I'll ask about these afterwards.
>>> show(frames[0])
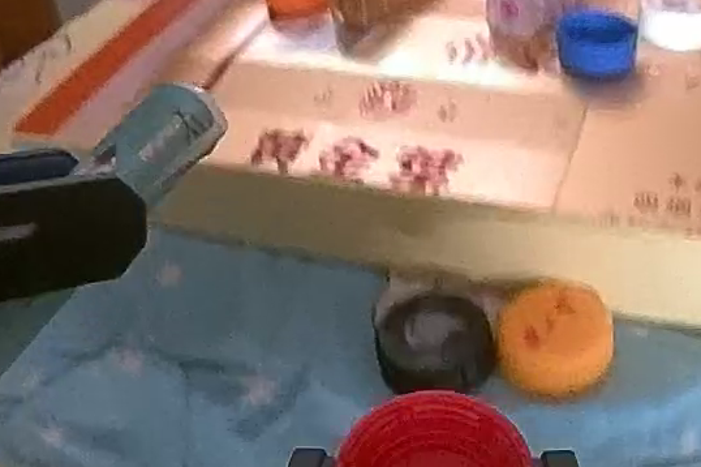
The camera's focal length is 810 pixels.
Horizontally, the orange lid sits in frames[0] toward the right.
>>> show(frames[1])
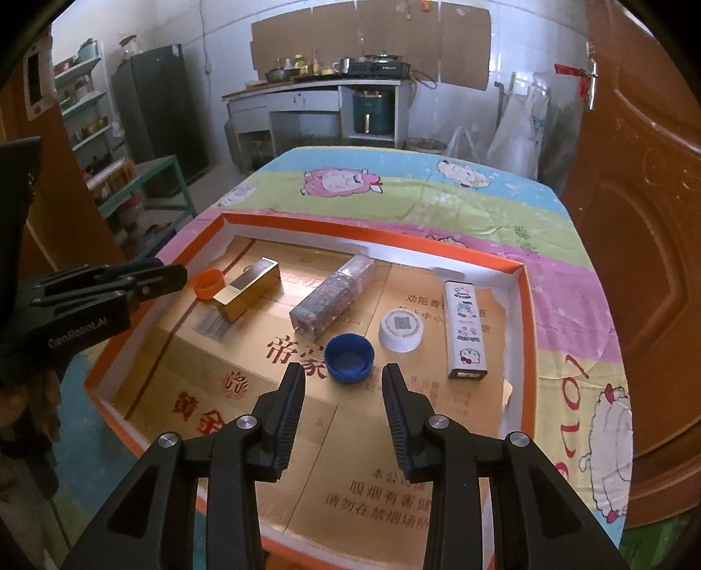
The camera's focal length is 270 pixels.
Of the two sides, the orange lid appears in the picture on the left.
